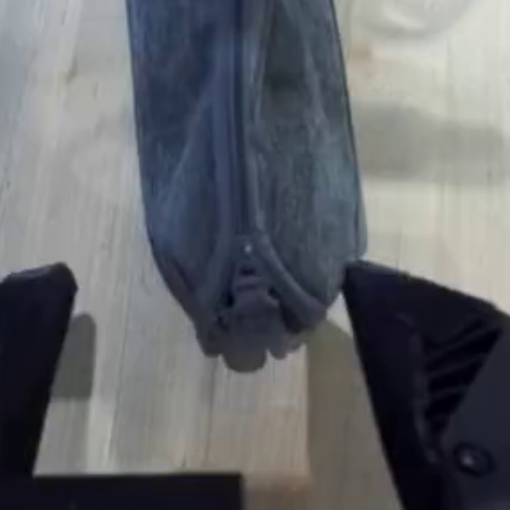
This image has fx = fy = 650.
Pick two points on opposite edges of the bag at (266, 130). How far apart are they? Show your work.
True size ≈ 8.0 cm
Opposite edges: (137, 142), (350, 123)
Size in pixels = √((350 - 137)² + (142 - 123)²) = 214 px
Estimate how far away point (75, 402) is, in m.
0.255
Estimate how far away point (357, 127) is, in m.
0.287
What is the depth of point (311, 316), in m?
0.219
